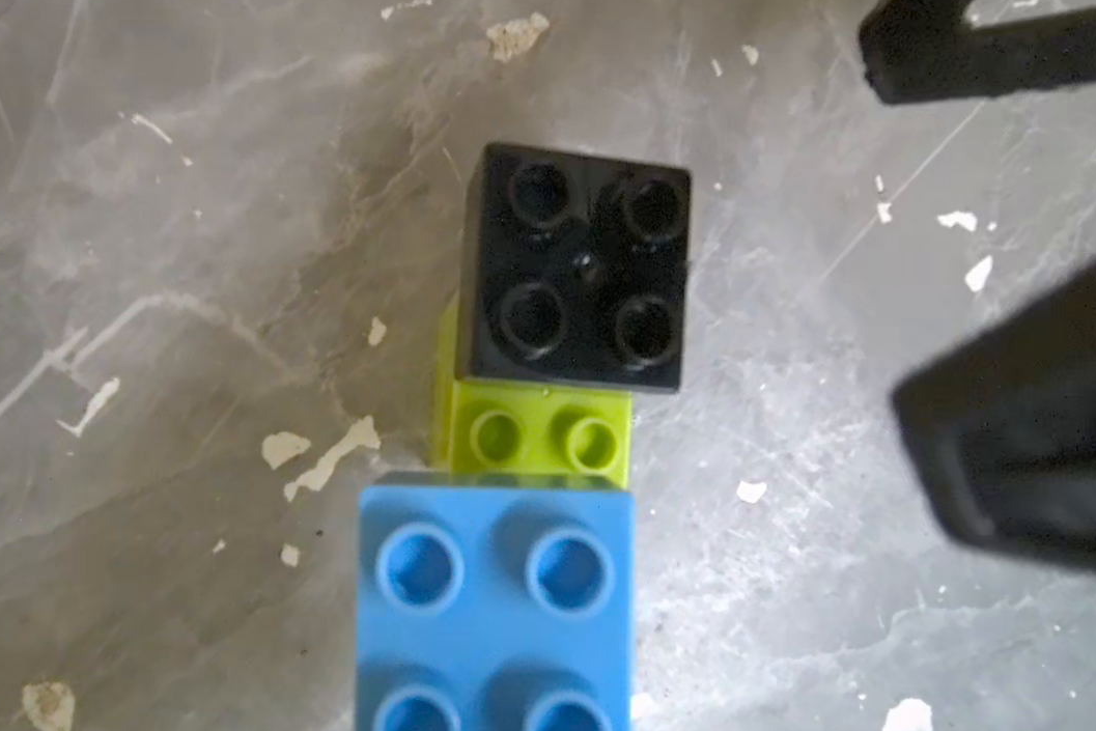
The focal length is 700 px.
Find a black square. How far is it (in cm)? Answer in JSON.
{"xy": [577, 243], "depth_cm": 11.1}
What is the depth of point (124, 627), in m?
0.142
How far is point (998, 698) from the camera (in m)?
0.170
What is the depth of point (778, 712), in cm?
16.1
